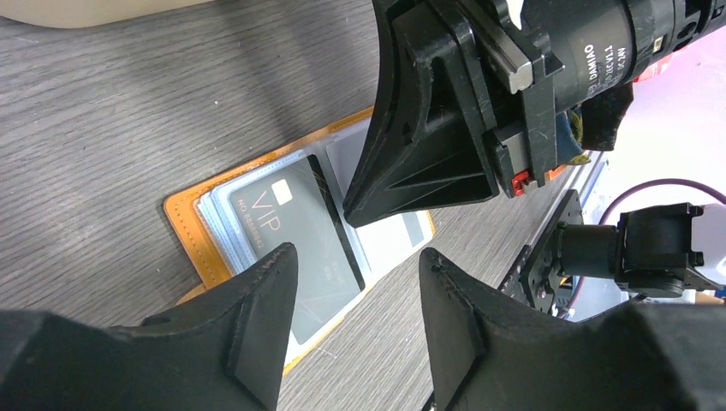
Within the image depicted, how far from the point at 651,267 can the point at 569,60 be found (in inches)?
12.98

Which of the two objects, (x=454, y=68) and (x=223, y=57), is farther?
(x=223, y=57)

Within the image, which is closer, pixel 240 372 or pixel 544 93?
pixel 240 372

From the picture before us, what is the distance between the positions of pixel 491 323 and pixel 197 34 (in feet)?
0.556

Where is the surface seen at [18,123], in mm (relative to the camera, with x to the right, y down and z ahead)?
(-116, -28, 123)

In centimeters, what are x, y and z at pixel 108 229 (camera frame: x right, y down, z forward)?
(-9.8, 0.8, 14.1)

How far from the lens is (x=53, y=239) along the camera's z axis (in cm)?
12.9

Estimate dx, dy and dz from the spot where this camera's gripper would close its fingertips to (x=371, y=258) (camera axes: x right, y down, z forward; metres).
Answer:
(0.008, 0.012, 0.074)

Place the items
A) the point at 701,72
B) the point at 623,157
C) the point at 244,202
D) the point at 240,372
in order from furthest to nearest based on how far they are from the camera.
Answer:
the point at 623,157 → the point at 701,72 → the point at 244,202 → the point at 240,372

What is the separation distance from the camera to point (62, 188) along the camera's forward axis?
0.131 meters

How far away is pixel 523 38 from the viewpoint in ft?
0.331

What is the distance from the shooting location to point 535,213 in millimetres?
432

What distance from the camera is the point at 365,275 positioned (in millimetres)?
219

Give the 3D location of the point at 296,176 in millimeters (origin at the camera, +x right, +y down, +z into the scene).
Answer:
(-33, -16, 187)

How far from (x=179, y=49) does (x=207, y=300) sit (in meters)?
0.123

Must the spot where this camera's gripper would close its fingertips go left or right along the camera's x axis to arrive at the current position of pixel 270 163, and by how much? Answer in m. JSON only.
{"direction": "left", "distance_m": 0.042}

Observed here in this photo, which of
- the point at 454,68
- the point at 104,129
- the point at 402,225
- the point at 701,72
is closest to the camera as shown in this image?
the point at 454,68

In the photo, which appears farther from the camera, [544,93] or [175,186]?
[175,186]

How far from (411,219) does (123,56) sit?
17.3 centimetres

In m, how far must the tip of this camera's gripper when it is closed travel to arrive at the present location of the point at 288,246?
0.027

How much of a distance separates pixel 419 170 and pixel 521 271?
282 millimetres

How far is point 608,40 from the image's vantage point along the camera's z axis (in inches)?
4.80

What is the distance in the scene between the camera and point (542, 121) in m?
0.128

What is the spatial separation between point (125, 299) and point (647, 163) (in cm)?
76.4

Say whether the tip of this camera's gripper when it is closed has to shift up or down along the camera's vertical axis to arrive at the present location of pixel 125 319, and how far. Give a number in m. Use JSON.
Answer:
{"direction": "down", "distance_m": 0.026}

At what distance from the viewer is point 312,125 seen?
209 mm

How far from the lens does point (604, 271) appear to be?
1.336 feet
